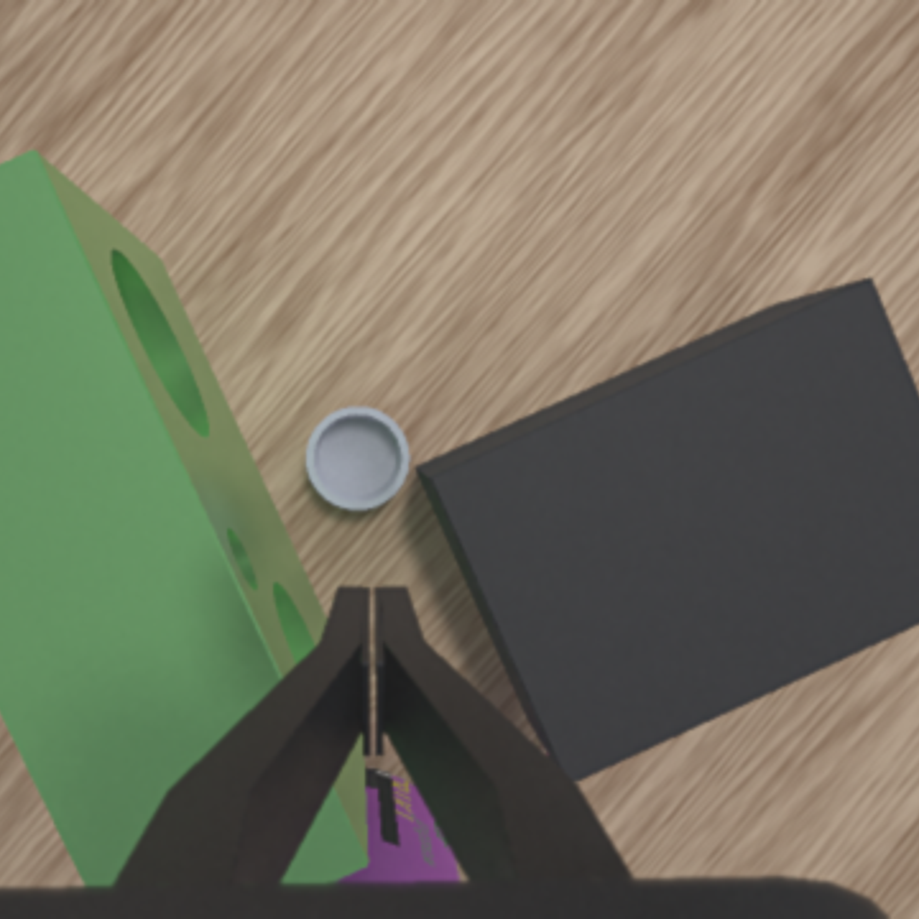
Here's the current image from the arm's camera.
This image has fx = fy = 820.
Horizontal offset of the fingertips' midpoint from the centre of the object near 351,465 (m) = 0.024
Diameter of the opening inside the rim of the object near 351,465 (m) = 0.027
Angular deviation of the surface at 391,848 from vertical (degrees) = 0
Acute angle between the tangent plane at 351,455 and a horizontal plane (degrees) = 0
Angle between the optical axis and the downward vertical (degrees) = 8
